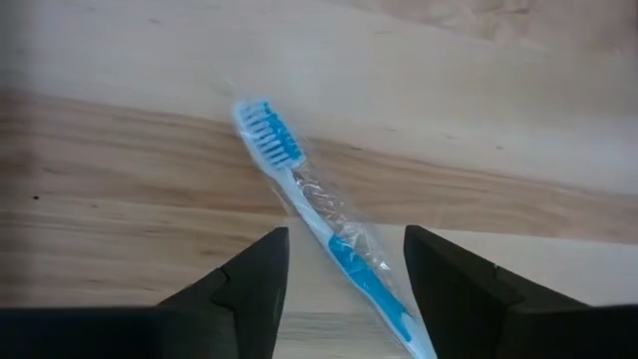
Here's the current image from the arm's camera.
- Which way must you shift to be aligned with the pale toothbrush: left or right?
- Left for the pale toothbrush.
- The pale toothbrush is how far from the camera?
- About 12.5 cm from the camera.
- How far should the fingers shift up or down, in the wrist frame, to be in line with the pale toothbrush?
- You need 2.3 cm up.
